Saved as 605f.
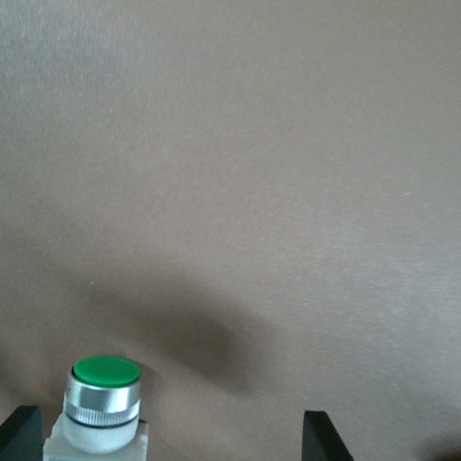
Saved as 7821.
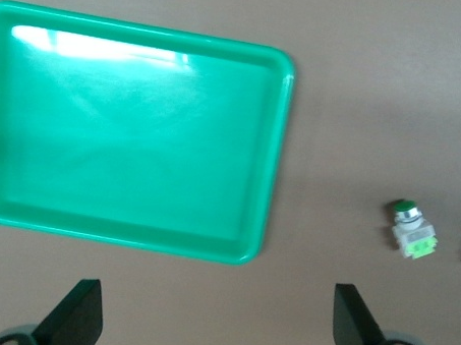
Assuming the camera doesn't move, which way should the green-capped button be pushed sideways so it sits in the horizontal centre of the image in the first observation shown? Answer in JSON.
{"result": "right"}

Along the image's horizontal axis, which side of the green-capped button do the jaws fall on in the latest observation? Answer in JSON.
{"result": "left"}

